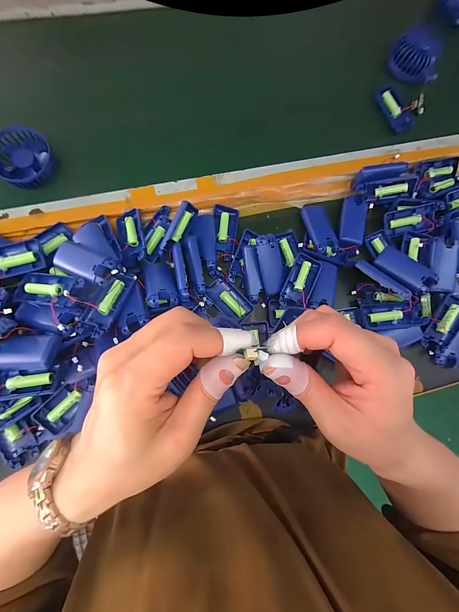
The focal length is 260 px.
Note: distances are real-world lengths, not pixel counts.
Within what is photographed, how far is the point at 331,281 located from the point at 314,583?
36.7 centimetres

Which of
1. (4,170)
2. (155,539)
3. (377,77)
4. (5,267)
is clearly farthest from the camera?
(377,77)

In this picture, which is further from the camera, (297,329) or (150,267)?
(150,267)

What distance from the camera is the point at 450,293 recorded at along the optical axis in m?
0.41

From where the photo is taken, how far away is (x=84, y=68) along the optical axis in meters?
0.48

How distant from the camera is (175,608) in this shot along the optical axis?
0.515ft

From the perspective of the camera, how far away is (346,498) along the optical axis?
0.23 m

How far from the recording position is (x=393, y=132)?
1.566 ft

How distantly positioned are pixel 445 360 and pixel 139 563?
1.613 feet

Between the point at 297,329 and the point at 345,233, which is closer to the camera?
the point at 297,329

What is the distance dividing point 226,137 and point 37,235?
373 millimetres

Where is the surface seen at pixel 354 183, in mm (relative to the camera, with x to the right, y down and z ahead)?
(223, -219, 461)

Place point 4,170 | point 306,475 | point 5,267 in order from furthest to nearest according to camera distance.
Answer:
point 4,170 → point 5,267 → point 306,475

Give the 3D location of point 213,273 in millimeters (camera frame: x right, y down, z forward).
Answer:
(-26, -54, 421)

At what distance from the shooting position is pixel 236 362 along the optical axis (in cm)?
15.0

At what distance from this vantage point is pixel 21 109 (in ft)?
1.85

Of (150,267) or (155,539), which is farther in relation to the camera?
(150,267)

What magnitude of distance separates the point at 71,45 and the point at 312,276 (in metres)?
0.59

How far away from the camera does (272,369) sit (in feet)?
0.50

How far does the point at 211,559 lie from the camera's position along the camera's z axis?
0.587 ft

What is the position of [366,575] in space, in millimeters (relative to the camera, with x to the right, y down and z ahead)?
(94, 184, 176)

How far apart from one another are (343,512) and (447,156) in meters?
0.60

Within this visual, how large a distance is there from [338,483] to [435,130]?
0.77 m
